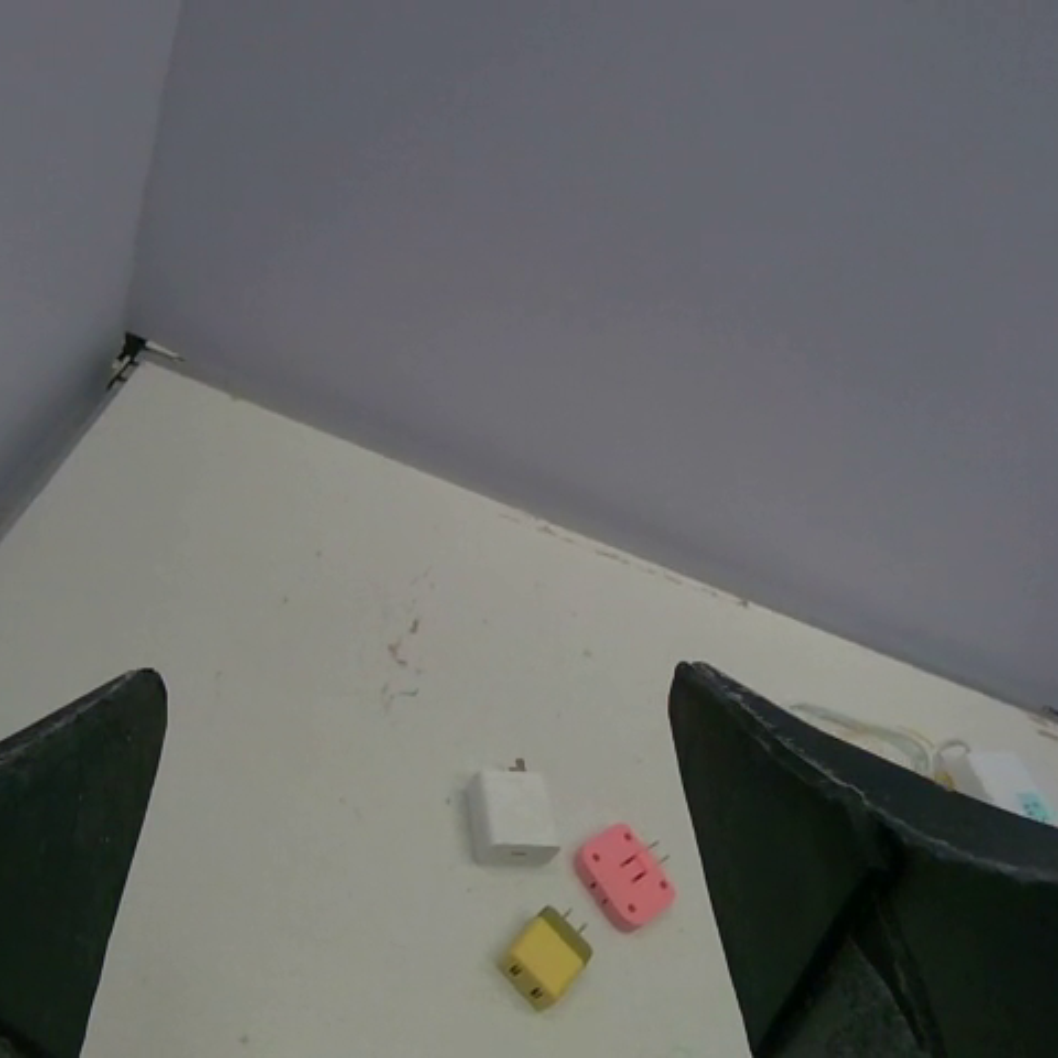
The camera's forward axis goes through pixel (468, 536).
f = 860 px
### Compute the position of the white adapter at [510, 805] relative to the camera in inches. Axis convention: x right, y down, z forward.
(1.1, 7.2, 22.9)

